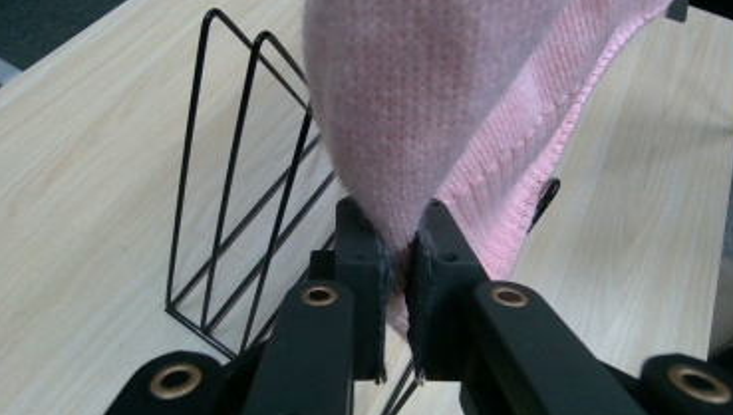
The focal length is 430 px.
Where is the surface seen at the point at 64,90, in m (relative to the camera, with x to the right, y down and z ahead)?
(-0.274, -0.106, 0.376)

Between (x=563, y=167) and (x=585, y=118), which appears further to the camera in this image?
(x=585, y=118)

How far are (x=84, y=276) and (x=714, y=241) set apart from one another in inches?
19.24

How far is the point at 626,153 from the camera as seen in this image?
39.8cm

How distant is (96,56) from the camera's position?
0.400 metres

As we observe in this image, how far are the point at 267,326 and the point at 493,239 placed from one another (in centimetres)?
18.0

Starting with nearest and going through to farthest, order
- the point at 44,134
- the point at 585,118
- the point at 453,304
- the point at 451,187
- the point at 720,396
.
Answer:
the point at 720,396 < the point at 453,304 < the point at 451,187 < the point at 44,134 < the point at 585,118

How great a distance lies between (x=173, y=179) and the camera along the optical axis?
34.3 cm

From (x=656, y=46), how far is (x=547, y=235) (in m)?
0.293

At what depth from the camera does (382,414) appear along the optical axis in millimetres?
274

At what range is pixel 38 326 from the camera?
27.9 centimetres

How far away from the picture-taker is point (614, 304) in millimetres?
325

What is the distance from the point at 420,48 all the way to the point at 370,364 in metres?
0.059

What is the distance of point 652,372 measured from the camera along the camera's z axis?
5.9 centimetres

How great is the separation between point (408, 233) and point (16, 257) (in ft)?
1.095

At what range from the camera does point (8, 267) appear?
0.971ft

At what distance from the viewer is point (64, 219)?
1.040 feet

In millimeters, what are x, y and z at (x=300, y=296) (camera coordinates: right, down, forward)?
(-11, 15, 73)

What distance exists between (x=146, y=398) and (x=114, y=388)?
0.266m

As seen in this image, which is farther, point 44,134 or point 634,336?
point 44,134

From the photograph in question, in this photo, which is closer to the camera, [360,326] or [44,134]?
[360,326]

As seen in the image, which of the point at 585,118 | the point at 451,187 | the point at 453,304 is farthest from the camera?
the point at 585,118

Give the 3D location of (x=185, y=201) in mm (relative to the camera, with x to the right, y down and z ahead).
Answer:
(-142, -5, 334)
